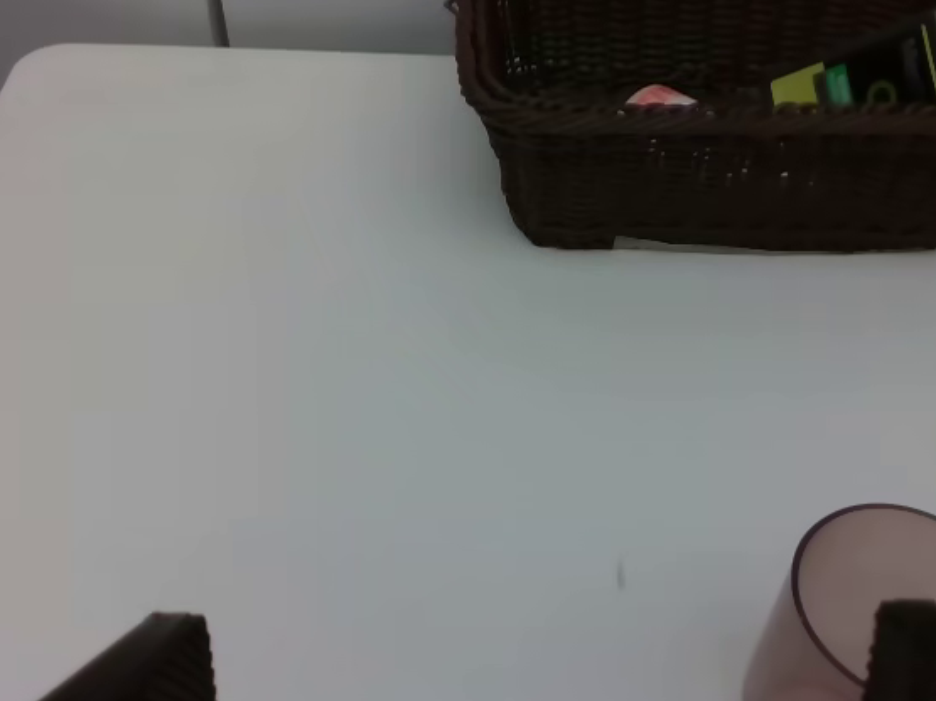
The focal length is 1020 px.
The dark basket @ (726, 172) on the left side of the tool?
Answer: No
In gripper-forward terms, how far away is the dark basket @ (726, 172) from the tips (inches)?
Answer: 15.5 inches
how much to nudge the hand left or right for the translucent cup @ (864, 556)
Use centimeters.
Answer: Right 11.3 centimeters
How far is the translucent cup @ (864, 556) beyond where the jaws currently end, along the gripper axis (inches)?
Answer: 7.3 inches
